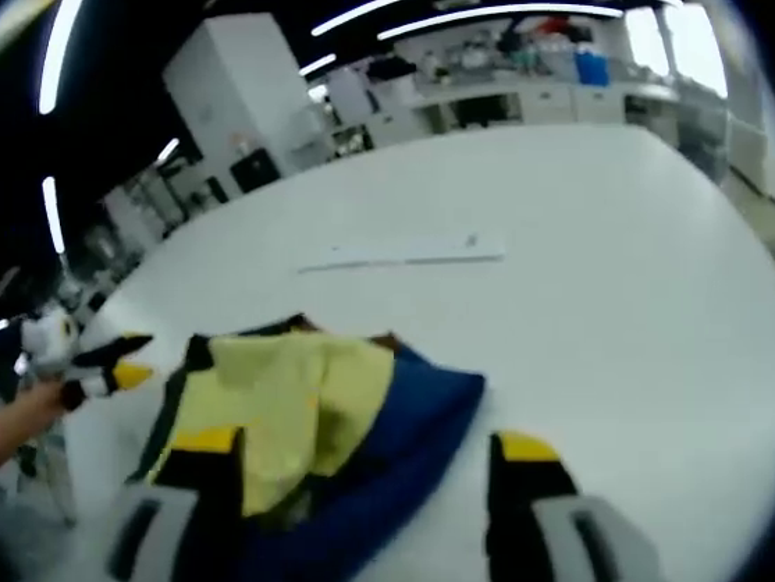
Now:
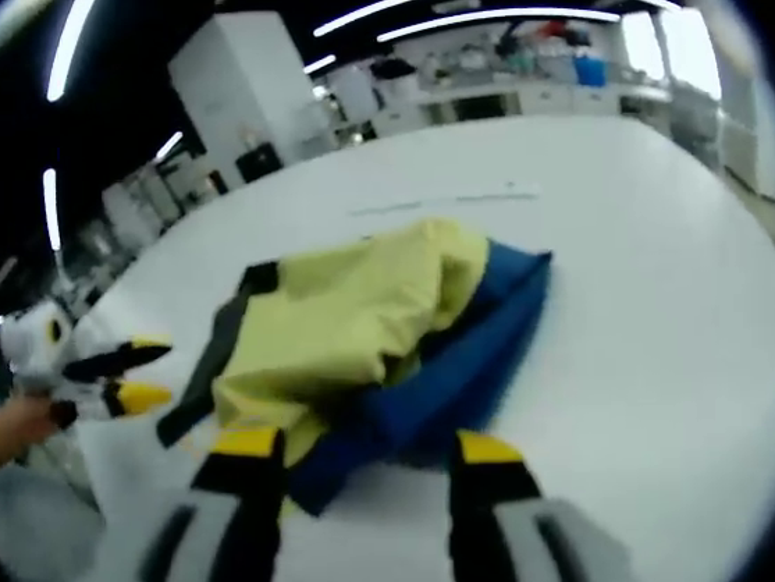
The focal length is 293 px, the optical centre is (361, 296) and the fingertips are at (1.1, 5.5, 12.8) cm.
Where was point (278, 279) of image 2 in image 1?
[212, 357]
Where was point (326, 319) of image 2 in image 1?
[242, 417]
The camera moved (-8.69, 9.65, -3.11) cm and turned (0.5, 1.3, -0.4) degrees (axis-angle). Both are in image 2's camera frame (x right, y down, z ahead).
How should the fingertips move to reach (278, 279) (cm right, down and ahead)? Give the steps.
In image 1: (212, 357)
Lens distortion: too large to triangulate
Estimated depth ≈ 34.3 cm
Right of the camera ≈ -9.9 cm
Down from the camera ≈ -2.1 cm
From the fingertips = (right, down, depth) − fingertips = (-9.9, -2.1, 34.3) − (1.1, 5.5, 12.8) = (-11.0, -7.6, 21.5) cm
Would the fingertips close on that exact spot? no
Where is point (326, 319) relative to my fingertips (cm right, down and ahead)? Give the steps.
In image 1: (242, 417)
Lens distortion: too large to triangulate
Estimated depth ≈ 27.4 cm
Right of the camera = (x − centre x) × depth ÷ focal length = (326 − 361) × 27.4 ÷ 293 = -3.3 cm
Down from the camera = (y − centre y) × depth ÷ focal length = (319 − 296) × 27.4 ÷ 293 = 2.2 cm
From the fingertips = (right, down, depth) − fingertips = (-3.3, 2.2, 27.4) − (1.1, 5.5, 12.8) = (-4.4, -3.3, 14.6) cm
Would the fingertips close on that exact spot? no
